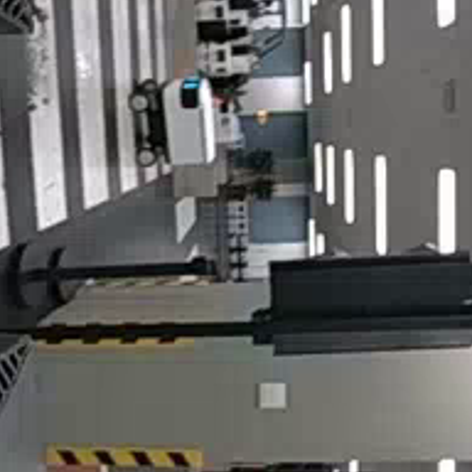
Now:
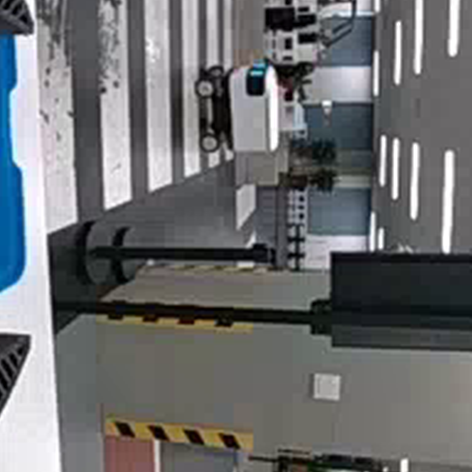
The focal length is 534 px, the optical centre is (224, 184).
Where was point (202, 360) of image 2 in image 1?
[147, 378]
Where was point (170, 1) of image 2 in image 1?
[100, 15]
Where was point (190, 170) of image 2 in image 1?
[127, 186]
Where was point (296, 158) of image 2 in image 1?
[234, 168]
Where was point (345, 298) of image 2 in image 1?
[285, 306]
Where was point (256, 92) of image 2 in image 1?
[191, 104]
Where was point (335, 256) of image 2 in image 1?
[273, 266]
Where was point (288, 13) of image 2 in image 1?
[220, 26]
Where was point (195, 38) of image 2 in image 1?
[127, 52]
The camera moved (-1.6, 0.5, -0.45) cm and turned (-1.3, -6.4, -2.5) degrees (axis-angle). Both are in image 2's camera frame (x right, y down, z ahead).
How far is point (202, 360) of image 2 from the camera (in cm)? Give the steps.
Match in image 1: (147, 378)
Lens distortion: small
Corrected for the turn = (147, 378) rotated by (1.3, 6.4, 2.5) degrees = (200, 360)
Shift in x = 200 - 202 = -2 px, too small to triangulate
Depth: about 265.6 cm
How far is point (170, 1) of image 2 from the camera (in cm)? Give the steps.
Match in image 1: (100, 15)
Lens distortion: small
Corrected for the turn = (100, 15) rotated by (1.3, 6.4, 2.5) degrees = (168, 1)
Shift in x = 168 - 170 = -2 px, too small to triangulate
Depth: about 397.8 cm
